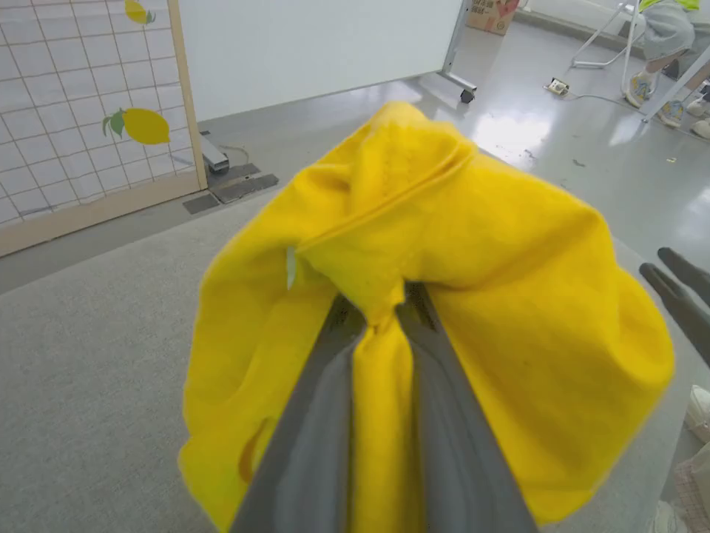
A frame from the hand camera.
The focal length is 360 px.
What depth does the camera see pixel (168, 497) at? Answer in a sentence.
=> Pixel (168, 497) lies at roughly 217 mm from the camera.
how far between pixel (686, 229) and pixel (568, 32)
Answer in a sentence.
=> Measured in 3D, the distance from pixel (686, 229) to pixel (568, 32) is 2172 mm.
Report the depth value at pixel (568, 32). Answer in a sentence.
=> The camera is separated from pixel (568, 32) by 2643 mm.
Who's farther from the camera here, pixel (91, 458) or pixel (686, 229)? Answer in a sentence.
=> Comparing pixel (686, 229) and pixel (91, 458), the more distant object is pixel (686, 229).
